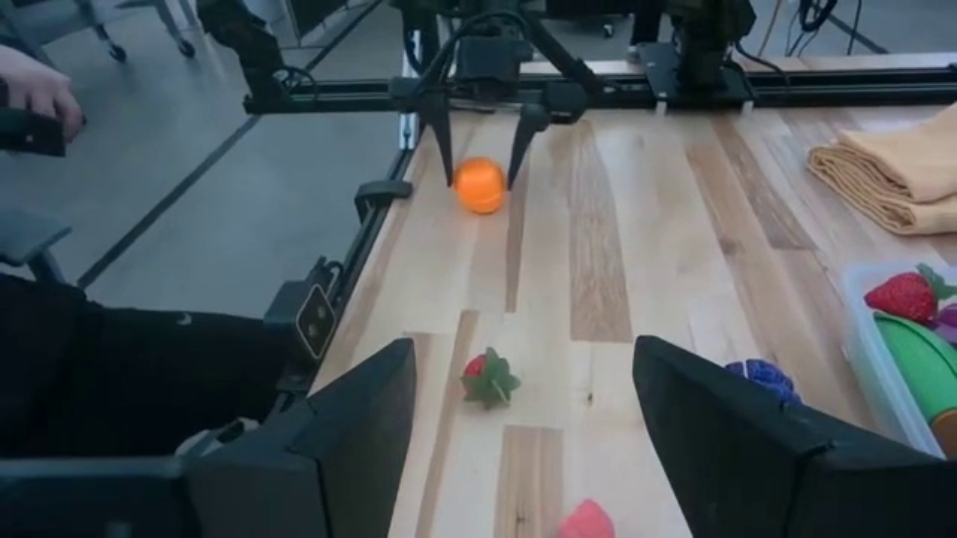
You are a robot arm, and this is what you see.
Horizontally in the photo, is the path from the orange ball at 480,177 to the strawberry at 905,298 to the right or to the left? right
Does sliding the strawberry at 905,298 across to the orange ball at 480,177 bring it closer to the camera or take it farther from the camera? farther
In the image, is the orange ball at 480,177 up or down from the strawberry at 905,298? up
